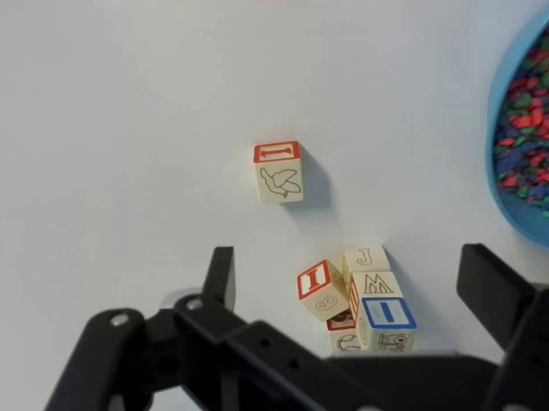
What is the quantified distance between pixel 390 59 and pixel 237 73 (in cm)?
9.3

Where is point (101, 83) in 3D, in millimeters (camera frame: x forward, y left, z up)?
(259, 107, 76)

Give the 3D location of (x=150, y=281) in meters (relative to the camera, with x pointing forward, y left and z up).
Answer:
(0.342, 0.101, -0.063)

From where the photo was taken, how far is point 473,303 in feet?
0.494

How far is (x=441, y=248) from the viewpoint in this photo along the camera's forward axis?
0.330m

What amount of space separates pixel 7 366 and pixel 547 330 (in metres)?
0.449

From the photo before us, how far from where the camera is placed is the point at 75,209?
1.002ft

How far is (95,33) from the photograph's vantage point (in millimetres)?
244

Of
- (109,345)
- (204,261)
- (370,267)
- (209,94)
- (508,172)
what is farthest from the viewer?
(204,261)

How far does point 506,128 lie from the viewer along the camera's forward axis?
0.737ft

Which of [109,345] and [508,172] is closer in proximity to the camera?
[109,345]

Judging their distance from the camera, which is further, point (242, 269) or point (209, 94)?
point (242, 269)

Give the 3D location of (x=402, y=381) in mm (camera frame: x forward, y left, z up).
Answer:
(88, -27, -37)

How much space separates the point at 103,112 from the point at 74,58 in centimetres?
3.5

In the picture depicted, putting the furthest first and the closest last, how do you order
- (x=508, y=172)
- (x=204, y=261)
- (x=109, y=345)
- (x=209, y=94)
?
1. (x=204, y=261)
2. (x=209, y=94)
3. (x=508, y=172)
4. (x=109, y=345)

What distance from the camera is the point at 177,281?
342 millimetres

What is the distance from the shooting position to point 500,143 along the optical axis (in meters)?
0.227

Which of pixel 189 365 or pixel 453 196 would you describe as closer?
pixel 189 365

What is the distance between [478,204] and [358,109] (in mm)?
121

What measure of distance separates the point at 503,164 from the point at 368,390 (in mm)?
200

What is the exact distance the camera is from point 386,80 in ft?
0.858

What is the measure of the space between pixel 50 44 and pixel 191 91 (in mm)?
85

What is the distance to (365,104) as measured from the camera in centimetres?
26.9
